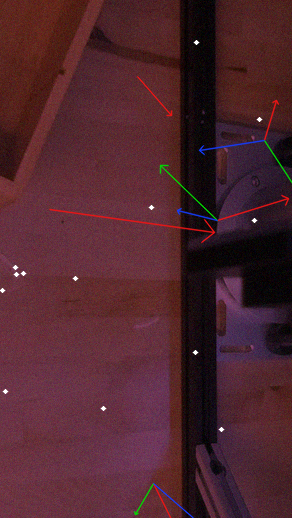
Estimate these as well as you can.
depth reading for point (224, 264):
14.7 centimeters
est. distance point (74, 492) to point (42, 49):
30.4 centimeters
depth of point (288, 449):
55.0 centimeters
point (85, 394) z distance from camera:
47.7 centimeters
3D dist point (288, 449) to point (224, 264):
44.4 centimeters
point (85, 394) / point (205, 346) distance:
9.6 centimeters
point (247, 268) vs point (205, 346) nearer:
point (247, 268)
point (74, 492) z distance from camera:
46.7 centimeters
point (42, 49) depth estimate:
47.8 centimeters
